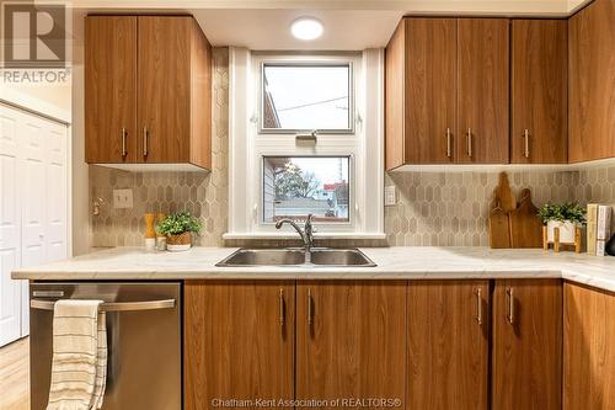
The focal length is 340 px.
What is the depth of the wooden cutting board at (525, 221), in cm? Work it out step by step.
Edge pixels: (524, 188), (526, 248)
Real span ≈ 36.3 cm
Apparent span = √((526 − 524)² + (248 − 188)²) = 60 px
Distance = focal length × real span ÷ apparent span = 340 × 36.3 ÷ 60 = 205.7 cm
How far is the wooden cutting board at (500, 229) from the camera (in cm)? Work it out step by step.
Edge pixels: (496, 205), (498, 248)
Real span ≈ 26.0 cm
Apparent span = √((498 − 496)² + (248 − 205)²) = 43 px
Distance = focal length × real span ÷ apparent span = 340 × 26.0 ÷ 43 = 205.6 cm
